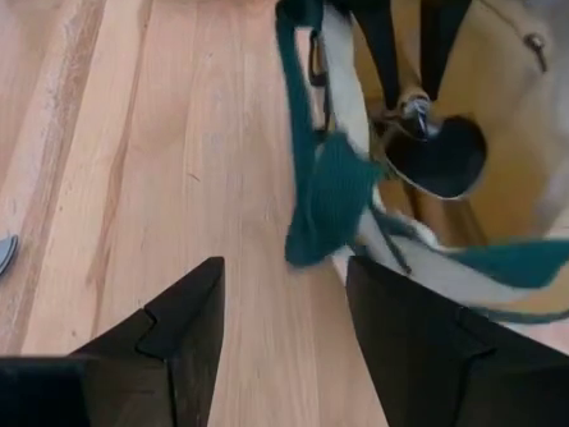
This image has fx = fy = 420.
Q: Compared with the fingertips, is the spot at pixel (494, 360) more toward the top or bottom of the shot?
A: The spot at pixel (494, 360) is nearer the bottom of the shot than the fingertips.
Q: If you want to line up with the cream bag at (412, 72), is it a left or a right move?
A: The cream bag at (412, 72)? right.
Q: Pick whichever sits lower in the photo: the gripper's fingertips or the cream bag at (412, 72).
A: In the photo, the gripper's fingertips appear lower than the cream bag at (412, 72).
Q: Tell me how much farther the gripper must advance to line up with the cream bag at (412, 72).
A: I'd say 5.5 inches.
